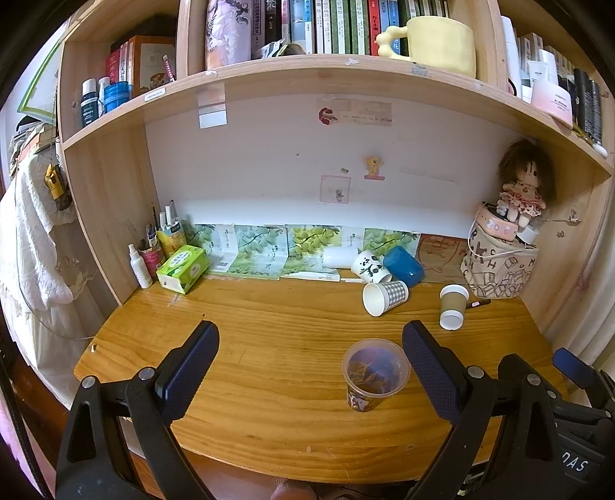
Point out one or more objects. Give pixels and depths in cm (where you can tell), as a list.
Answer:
- panda cup [371,266]: 54.0 cm
- white spray bottle [139,266]: 52.5 cm
- doll [524,189]
- wooden desk [269,385]: 35.6 cm
- pen [479,304]: 47.2 cm
- clear patterned cup [375,374]

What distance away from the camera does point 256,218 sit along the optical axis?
2.065ft

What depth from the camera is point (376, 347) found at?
0.305m

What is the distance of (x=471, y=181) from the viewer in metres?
0.479

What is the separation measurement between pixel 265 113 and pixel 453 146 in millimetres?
455

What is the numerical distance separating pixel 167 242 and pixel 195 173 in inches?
8.42

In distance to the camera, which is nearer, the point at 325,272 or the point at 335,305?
the point at 335,305

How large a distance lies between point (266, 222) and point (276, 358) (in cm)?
36.6

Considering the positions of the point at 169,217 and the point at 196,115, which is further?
the point at 169,217

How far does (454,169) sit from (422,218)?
15.8 centimetres

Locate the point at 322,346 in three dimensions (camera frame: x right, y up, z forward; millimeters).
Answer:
(27, -168, 427)

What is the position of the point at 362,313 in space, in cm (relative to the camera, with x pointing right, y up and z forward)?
(11.7, -12.1, 49.4)

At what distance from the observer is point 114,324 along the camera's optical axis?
0.435 m

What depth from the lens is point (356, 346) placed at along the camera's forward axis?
298mm

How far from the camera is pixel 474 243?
1.665ft

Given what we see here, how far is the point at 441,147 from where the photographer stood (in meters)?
0.455

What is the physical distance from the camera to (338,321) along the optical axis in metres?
0.478

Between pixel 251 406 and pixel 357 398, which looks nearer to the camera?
pixel 357 398
